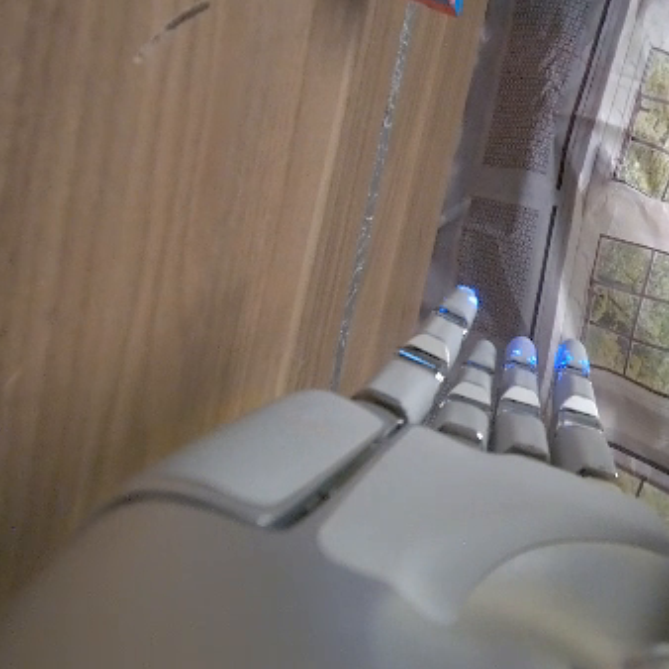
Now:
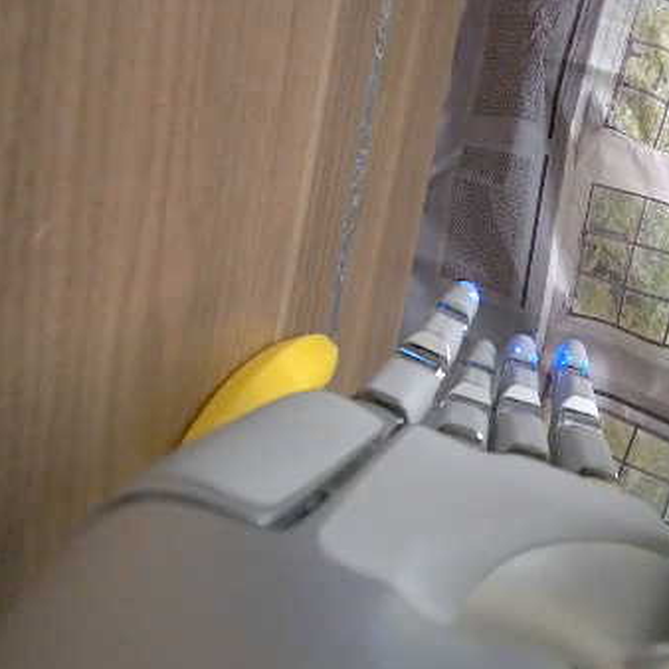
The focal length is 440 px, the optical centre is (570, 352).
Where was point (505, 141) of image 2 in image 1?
[514, 193]
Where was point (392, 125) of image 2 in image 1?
[400, 187]
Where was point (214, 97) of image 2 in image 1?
[212, 205]
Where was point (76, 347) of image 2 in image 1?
[49, 484]
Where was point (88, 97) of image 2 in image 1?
[72, 238]
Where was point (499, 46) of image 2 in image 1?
[509, 101]
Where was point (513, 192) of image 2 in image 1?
[521, 243]
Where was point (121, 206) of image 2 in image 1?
[106, 334]
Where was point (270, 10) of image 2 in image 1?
[274, 111]
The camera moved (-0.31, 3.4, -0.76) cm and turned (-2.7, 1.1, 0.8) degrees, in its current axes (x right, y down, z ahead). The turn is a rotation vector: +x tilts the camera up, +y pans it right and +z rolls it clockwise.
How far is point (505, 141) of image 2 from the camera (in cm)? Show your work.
Match in image 1: (514, 193)
Lens distortion: small, but non-square pixels can throw off triangulation
Estimated depth ≈ 55.2 cm
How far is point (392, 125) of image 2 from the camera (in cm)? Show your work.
Match in image 1: (400, 187)
Lens distortion: small, but non-square pixels can throw off triangulation
Estimated depth ≈ 39.0 cm
